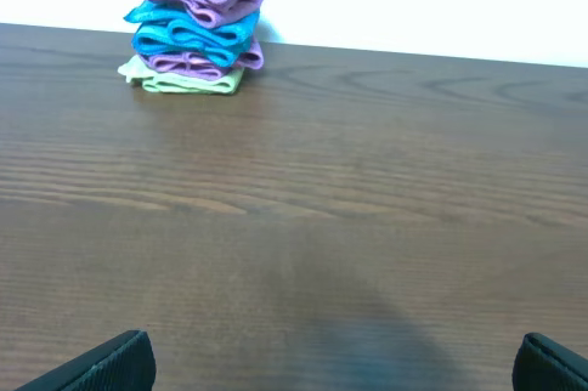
In the pointing direction, the distance still to close between the jaws and the green cloth at (159,83) is 38.0 cm.
Horizontally, the purple cloth at (213,12) is offset from the gripper to the left.
For the jaws to point directly at the purple cloth at (213,12), the camera frame direction is up.
